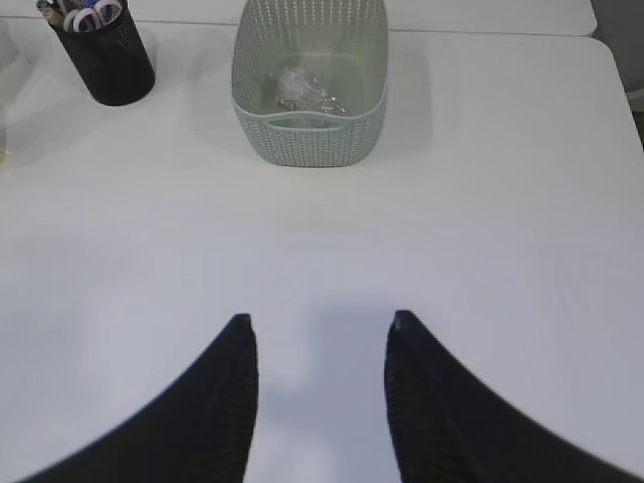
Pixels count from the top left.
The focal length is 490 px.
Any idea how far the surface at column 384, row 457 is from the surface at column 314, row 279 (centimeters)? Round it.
16 cm

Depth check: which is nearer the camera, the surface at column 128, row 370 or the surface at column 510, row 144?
The surface at column 128, row 370

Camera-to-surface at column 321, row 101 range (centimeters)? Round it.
56 cm

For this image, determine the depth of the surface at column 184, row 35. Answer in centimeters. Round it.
65 cm

